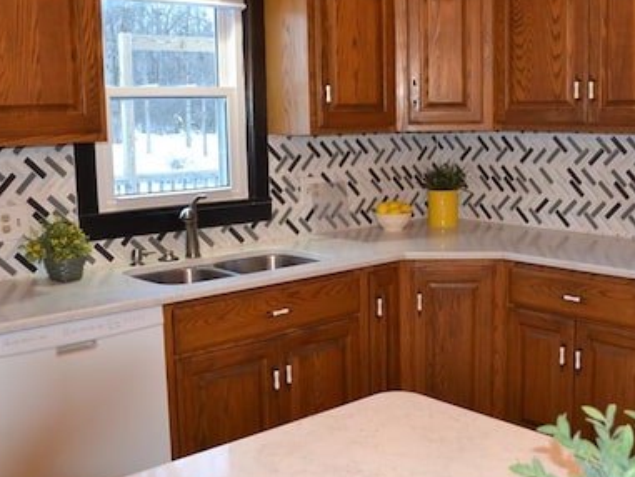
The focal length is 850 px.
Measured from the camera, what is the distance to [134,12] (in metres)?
3.36

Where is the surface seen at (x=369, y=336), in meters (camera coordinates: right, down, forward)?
(0.21, 0.40, 3.48)

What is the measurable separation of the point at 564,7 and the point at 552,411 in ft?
5.42

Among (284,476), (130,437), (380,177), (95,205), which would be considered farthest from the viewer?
(380,177)

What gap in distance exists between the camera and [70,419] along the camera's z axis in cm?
267

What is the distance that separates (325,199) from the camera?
4.01 metres

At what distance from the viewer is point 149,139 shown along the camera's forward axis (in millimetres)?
3493

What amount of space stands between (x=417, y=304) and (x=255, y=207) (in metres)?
0.82

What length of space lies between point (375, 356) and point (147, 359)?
1.06 meters

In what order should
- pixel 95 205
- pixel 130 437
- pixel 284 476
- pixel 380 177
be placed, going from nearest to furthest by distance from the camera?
pixel 284 476 → pixel 130 437 → pixel 95 205 → pixel 380 177

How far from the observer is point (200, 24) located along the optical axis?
11.7 ft

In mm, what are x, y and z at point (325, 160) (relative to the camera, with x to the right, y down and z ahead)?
(40, -364, 4005)

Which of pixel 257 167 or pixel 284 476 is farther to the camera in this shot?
pixel 257 167

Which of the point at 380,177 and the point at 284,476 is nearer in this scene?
the point at 284,476

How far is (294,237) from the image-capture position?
3.90 m

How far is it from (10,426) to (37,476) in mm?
185

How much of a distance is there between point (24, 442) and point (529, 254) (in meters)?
1.96

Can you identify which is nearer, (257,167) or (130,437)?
(130,437)

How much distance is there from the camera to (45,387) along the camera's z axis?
2611 millimetres

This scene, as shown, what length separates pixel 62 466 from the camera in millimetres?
2661

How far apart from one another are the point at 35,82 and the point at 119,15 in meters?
0.63

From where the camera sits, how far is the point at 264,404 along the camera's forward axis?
316cm

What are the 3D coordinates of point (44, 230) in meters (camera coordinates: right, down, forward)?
(-0.99, -0.03, 3.16)
